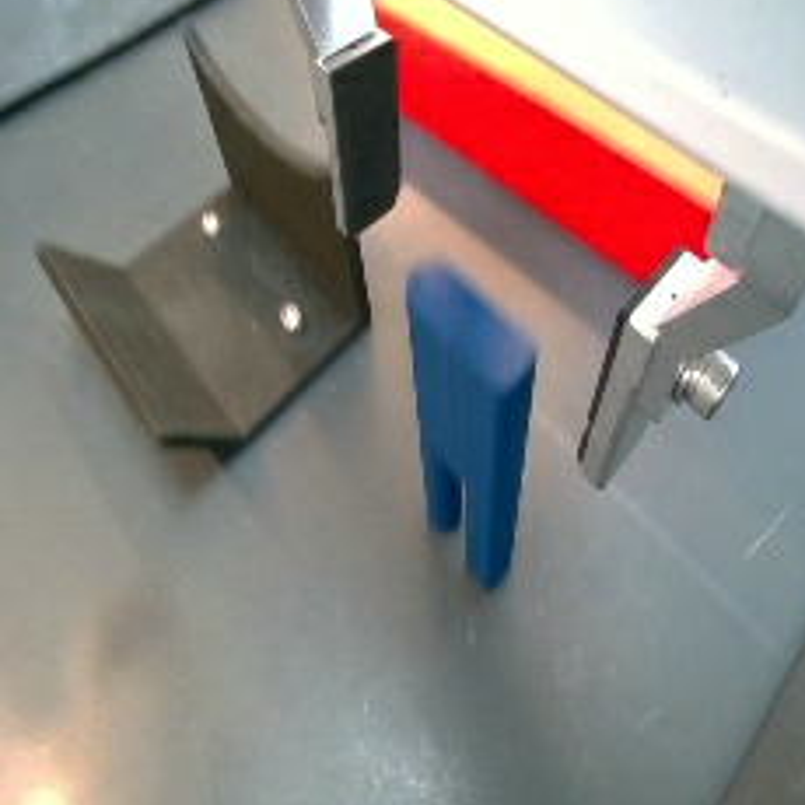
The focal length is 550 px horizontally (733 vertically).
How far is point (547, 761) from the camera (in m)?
0.189
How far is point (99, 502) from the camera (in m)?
0.240
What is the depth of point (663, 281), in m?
0.104
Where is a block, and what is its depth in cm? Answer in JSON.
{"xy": [474, 369], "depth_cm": 13.8}
